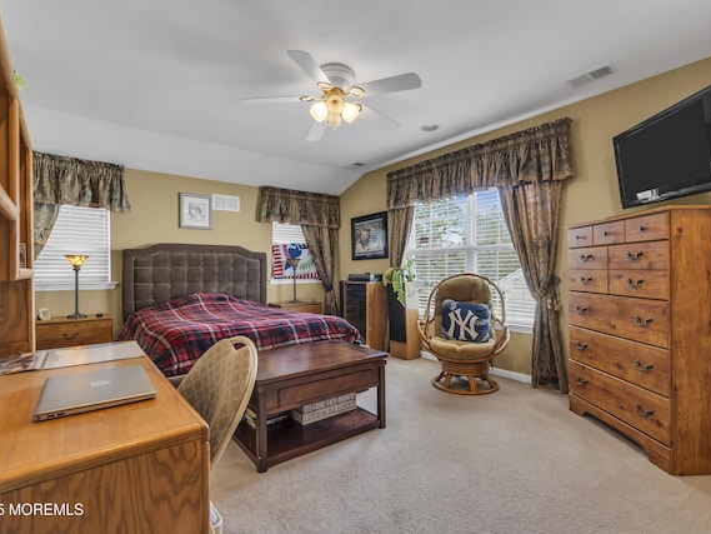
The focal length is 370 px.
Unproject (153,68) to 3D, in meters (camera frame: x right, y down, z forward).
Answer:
(-1.49, -1.47, 2.73)

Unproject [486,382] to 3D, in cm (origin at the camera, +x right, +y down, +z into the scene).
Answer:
(132, 115, 369)

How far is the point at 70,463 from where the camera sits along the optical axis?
752 millimetres

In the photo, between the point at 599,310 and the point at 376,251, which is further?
the point at 376,251

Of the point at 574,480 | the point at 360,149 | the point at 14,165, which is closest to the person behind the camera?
the point at 14,165

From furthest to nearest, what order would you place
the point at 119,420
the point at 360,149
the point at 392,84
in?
the point at 360,149 → the point at 392,84 → the point at 119,420

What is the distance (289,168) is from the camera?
5.28 meters

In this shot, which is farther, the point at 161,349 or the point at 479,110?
the point at 479,110

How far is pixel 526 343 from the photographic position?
3767mm

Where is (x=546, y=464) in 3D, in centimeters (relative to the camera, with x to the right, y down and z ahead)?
(114, 117, 218)

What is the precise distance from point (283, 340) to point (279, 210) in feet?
9.45

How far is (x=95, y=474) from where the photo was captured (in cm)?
78

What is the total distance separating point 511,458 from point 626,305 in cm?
124

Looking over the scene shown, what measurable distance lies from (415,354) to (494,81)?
3.18 metres

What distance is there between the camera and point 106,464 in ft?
2.59

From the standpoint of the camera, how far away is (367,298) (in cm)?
489

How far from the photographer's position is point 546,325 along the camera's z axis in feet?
11.5

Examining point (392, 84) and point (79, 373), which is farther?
point (392, 84)

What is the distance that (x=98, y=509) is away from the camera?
78cm

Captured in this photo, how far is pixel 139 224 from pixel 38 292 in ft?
4.06

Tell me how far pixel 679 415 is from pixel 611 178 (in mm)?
1939

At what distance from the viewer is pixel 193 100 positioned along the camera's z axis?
328 centimetres

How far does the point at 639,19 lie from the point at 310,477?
10.9 ft
